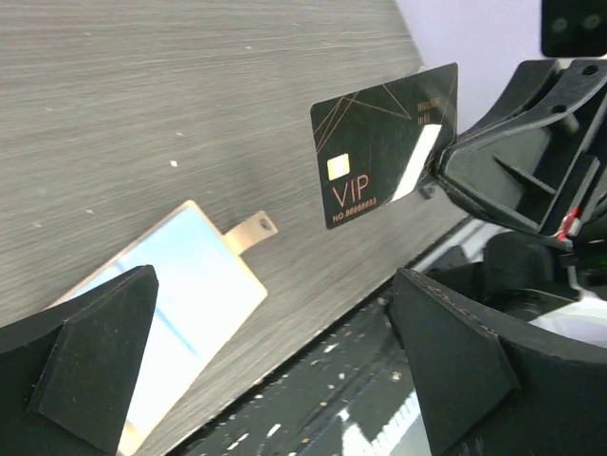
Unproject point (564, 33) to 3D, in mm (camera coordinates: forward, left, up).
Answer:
(263, -163, 121)

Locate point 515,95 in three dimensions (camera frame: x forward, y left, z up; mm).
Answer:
(249, -125, 78)

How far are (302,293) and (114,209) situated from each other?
0.594 feet

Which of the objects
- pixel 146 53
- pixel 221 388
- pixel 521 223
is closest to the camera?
pixel 521 223

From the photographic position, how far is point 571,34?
0.854 ft

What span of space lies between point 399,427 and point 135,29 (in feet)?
1.468

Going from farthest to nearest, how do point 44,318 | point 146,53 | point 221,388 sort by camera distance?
point 146,53
point 221,388
point 44,318

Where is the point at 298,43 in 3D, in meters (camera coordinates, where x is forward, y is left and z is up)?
(0.485, 0.007, 0.218)

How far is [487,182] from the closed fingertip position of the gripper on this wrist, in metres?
0.135

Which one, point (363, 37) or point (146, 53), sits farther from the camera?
point (363, 37)

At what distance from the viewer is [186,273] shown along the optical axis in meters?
0.303

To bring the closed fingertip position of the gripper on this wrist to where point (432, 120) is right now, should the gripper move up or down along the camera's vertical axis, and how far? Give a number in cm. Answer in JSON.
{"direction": "up", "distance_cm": 6.8}

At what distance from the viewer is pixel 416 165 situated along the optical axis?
0.644 ft

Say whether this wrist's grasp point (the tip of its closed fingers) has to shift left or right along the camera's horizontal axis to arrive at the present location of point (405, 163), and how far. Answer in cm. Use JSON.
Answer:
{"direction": "right", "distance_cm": 5.8}

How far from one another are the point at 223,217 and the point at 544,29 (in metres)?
0.265

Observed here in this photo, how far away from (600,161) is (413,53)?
50.5cm

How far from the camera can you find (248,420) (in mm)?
313

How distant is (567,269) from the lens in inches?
15.86

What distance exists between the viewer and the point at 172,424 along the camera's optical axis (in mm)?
276

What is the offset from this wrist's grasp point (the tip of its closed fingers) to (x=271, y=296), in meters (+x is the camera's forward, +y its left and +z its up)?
(0.211, 0.017, -0.042)

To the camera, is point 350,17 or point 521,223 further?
point 350,17

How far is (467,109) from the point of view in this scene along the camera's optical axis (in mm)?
707

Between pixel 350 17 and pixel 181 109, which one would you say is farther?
pixel 350 17

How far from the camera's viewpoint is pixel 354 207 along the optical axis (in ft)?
0.595

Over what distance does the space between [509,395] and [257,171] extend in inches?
13.06

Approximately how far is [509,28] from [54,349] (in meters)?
0.732

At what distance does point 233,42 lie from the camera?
41.6cm
